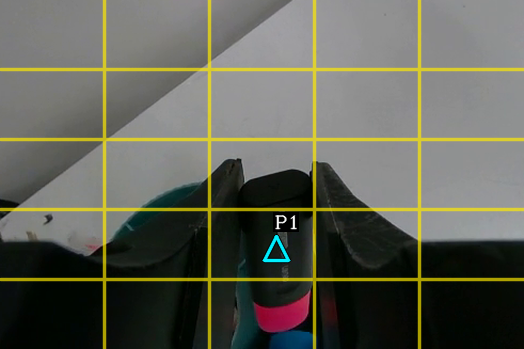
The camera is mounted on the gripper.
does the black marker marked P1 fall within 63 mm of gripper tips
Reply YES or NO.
YES.
